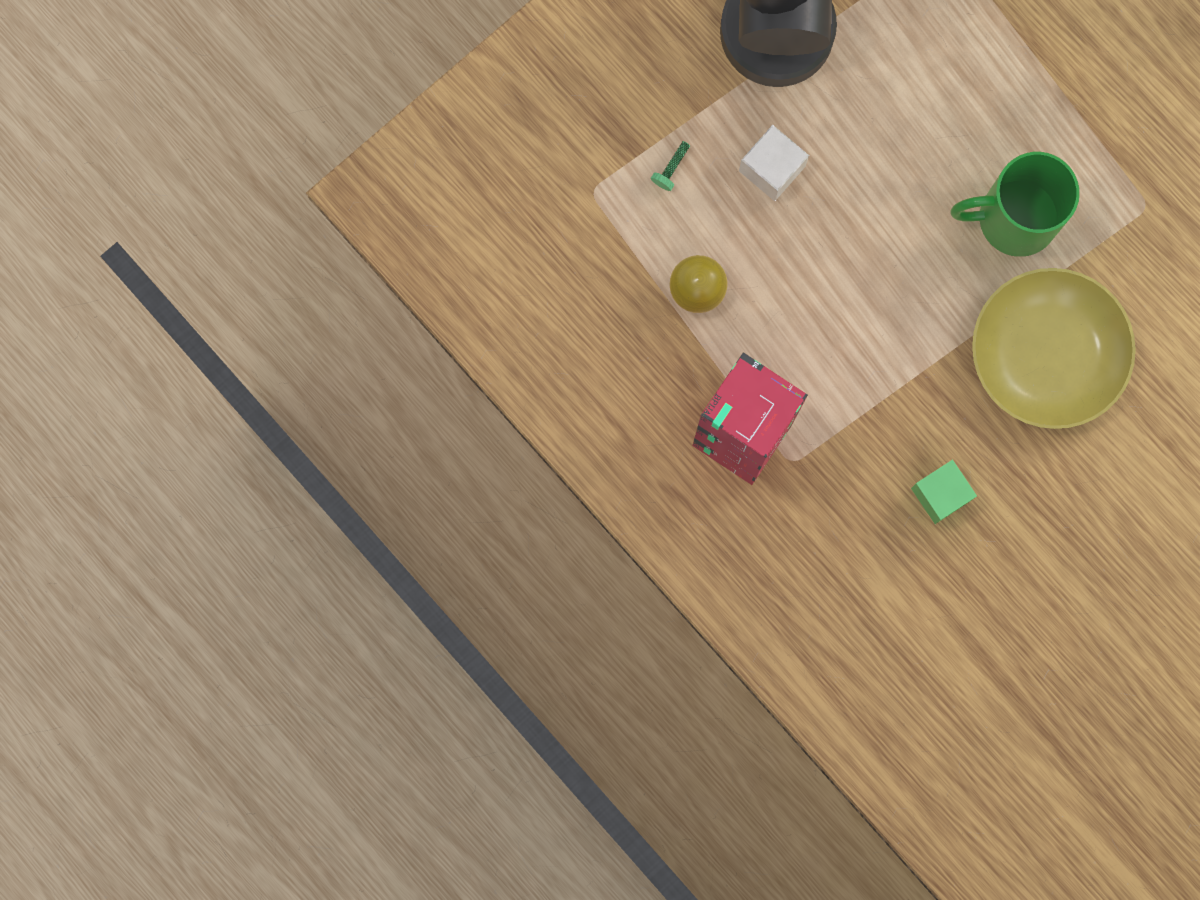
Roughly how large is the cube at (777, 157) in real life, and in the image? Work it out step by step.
Physical size ≈ 5.4 cm
Opposite edges: (755, 184), (792, 141)
Apparent size = √((792 − 755)² + (184 − 141)²) = 57 px
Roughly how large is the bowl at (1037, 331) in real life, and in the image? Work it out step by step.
Physical size ≈ 15.8 cm
Opposite edges: (996, 290), (1110, 405)
Apparent size = √((1110 − 996)² + (405 − 290)²) = 162 px
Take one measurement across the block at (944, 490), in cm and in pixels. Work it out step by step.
Physical size ≈ 4.8 cm
Opposite edges: (922, 505), (964, 478)
Apparent size = √((964 − 922)² + (505 − 478)²) = 50 px
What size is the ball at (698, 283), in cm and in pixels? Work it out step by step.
Physical size ≈ 5.5 cm
Opposite edges: (678, 304), (718, 263)
Apparent size = √((718 − 678)² + (304 − 263)²) = 57 px
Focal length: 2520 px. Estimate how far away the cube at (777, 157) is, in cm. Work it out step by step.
Distance = focal length × physical size / apparent size = 2520 × 5.4 / 57 = 238.7 cm
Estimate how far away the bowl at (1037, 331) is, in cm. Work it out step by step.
Distance = focal length × physical size / apparent size = 2520 × 15.8 / 162 = 245.8 cm
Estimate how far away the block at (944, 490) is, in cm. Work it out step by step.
Distance = focal length × physical size / apparent size = 2520 × 4.8 / 50 = 241.9 cm
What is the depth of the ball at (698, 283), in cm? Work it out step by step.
Distance = focal length × physical size / apparent size = 2520 × 5.5 / 57 = 243.2 cm
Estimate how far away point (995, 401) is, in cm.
244.7
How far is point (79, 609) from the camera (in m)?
3.159
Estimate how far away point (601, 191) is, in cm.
250.4
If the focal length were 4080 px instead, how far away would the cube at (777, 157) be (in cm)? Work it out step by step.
Distance = focal length × physical size / apparent size = 4080 × 5.4 / 57 = 386.5 cm
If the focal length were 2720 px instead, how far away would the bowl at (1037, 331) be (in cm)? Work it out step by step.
Distance = focal length × physical size / apparent size = 2720 × 15.8 / 162 = 265.3 cm
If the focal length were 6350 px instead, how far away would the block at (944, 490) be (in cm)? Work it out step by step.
Distance = focal length × physical size / apparent size = 6350 × 4.8 / 50 = 609.6 cm
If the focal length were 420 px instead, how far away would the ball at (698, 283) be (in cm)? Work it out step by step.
Distance = focal length × physical size / apparent size = 420 × 5.5 / 57 = 40.5 cm
